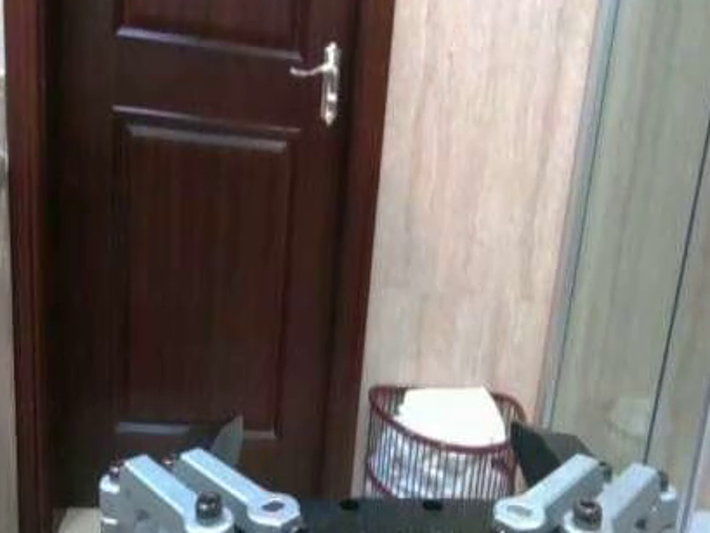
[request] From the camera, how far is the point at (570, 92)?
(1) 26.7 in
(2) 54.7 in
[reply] (2) 54.7 in
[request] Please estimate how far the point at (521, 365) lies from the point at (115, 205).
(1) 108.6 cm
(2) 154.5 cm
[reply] (1) 108.6 cm
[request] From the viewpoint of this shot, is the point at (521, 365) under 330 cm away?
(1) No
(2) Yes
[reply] (2) Yes
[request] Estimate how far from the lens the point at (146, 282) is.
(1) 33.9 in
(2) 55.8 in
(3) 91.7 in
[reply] (2) 55.8 in
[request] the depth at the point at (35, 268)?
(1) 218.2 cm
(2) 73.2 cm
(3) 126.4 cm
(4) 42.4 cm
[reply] (3) 126.4 cm
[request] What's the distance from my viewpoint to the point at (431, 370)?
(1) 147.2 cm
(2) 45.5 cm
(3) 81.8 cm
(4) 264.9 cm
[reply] (1) 147.2 cm
